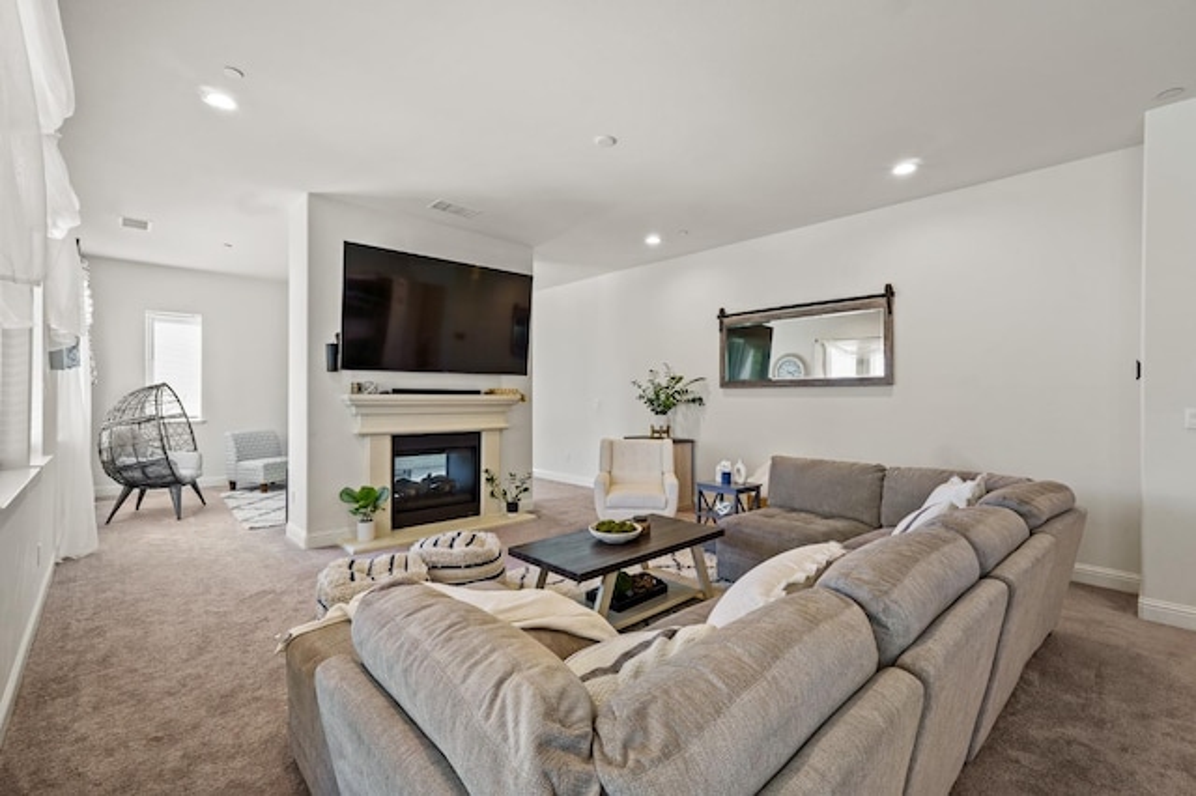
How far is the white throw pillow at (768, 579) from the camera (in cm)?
149.8
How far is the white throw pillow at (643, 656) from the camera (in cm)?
114.9
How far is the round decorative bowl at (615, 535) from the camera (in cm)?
281.4
